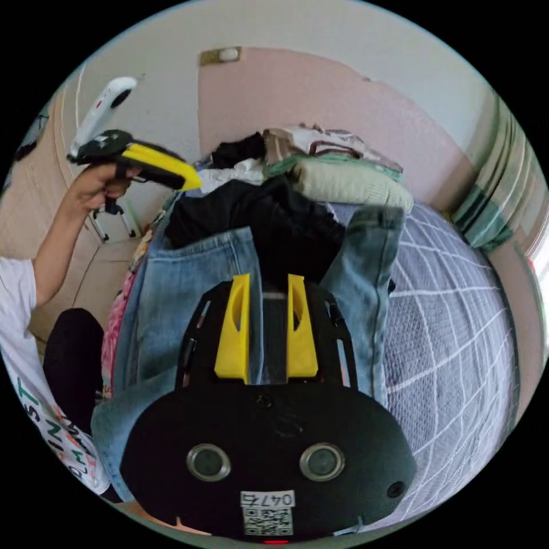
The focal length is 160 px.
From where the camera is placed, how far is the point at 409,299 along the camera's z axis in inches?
11.91

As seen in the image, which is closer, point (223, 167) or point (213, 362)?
point (213, 362)

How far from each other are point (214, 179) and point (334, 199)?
0.39m

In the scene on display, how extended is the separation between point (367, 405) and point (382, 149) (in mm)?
1049

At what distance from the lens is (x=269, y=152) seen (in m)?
0.44

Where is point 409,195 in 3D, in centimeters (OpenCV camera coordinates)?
(52.4, -32.2, 45.1)

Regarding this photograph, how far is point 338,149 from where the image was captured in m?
0.40

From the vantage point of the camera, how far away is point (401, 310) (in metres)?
0.28

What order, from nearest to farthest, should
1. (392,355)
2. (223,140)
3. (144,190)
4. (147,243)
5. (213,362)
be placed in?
(213,362)
(392,355)
(147,243)
(223,140)
(144,190)

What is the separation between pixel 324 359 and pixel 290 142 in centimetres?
55.0

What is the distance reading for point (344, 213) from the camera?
1.467 feet

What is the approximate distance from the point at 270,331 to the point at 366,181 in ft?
1.72

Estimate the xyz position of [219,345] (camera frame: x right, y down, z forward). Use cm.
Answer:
(-2.6, 3.1, 6.8)

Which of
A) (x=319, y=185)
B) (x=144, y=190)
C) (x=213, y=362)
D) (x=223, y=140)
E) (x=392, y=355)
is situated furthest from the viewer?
(x=144, y=190)

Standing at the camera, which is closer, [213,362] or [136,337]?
[213,362]

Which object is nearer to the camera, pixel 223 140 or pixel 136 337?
pixel 136 337

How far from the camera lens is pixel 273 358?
0.21 metres

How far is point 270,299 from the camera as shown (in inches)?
10.34

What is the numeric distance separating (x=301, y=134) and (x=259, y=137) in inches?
9.59

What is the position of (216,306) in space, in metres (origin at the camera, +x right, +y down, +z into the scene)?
(-0.034, 0.016, 0.087)

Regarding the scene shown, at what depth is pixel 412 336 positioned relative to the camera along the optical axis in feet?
0.83

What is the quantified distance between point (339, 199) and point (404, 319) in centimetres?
38.5

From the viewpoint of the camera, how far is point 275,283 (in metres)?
0.28
